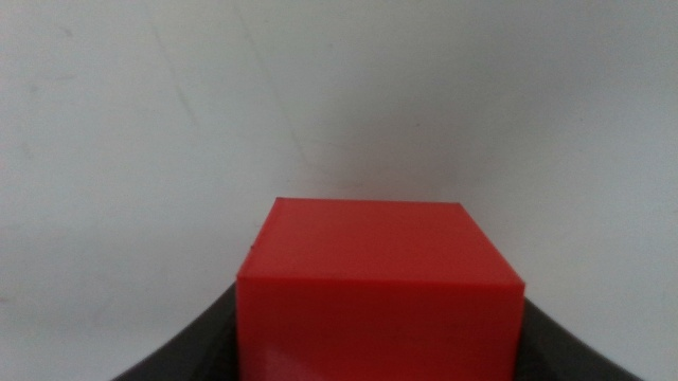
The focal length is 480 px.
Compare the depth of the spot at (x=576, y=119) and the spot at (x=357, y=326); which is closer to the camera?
spot at (x=357, y=326)
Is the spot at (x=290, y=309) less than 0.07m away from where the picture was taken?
No.
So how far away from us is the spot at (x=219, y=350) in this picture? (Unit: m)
0.084
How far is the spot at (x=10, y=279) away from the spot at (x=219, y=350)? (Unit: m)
0.114
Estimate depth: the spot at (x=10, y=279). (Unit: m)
0.157
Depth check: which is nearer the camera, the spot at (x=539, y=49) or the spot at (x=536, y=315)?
spot at (x=536, y=315)
